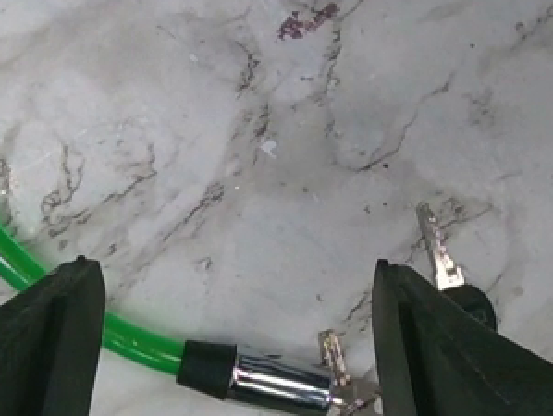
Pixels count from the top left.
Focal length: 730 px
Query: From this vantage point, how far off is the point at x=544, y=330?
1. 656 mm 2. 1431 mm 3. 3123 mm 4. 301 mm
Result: 4.
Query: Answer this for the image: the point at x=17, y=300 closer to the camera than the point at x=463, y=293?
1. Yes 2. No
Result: 1.
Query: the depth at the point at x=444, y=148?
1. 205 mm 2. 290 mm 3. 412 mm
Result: 2.
